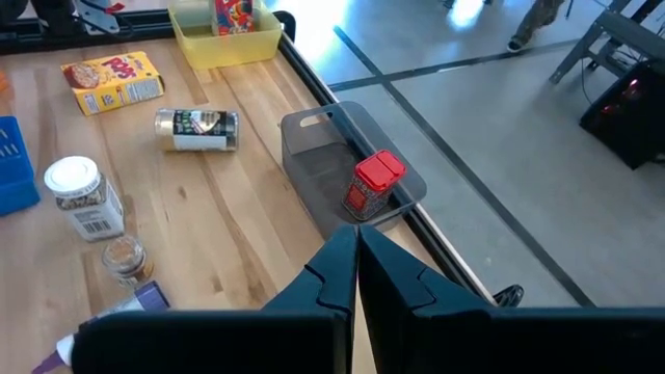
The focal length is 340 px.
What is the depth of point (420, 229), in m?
0.494
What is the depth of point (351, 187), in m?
0.463
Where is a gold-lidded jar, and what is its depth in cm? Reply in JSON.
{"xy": [126, 260], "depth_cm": 34.5}
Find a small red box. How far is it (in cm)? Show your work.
Pixel: (381, 169)
Edges: (353, 214), (391, 153)
Span in the image = √((391 - 353)² + (214 - 153)²) = 72 px
True span ≈ 10.0 cm
Depth = focal length · true span / span in the image = 340 · 10.0 / 72 = 47.2 cm
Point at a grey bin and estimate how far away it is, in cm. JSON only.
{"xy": [326, 145], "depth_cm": 57.4}
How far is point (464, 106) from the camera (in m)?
2.204
